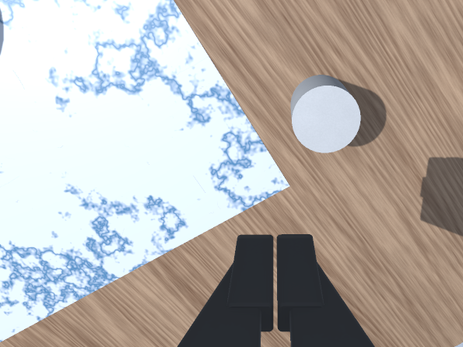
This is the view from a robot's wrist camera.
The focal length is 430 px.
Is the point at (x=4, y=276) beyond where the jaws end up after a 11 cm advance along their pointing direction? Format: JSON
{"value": true}
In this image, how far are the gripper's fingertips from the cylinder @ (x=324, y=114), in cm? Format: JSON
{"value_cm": 13.8}
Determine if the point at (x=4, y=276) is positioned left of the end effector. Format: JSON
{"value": true}
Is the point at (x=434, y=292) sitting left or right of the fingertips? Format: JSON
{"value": "right"}
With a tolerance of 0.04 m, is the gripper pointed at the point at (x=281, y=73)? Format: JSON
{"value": true}
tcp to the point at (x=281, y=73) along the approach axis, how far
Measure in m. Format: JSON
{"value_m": 0.176}
